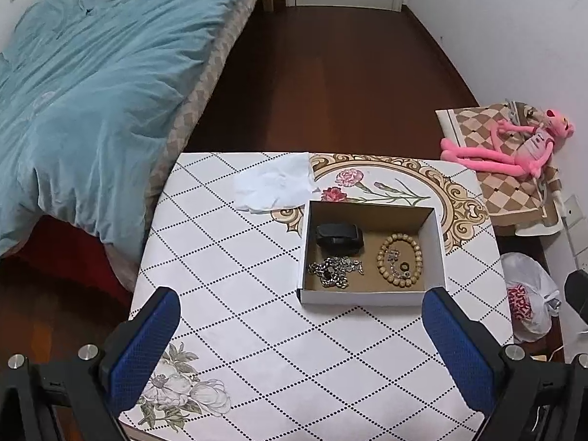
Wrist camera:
Give me the range from the camera to the teal blanket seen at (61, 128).
[A] 9.3 cm
[B] 18.1 cm
[C] 35.3 cm
Answer: [C]
Taking depth into account, what's the distance between the teal blanket seen at (61, 128) and the box seen at (379, 220)?
[A] 96.8 cm
[B] 14.8 cm
[C] 51.7 cm
[D] 27.7 cm
Answer: [C]
Give me a length estimate for the white tissue.
[A] 13.2 cm
[B] 21.0 cm
Answer: [A]
Which of the two, the white tissue or the box, is further from the camera?
[A] the box
[B] the white tissue
Answer: [B]
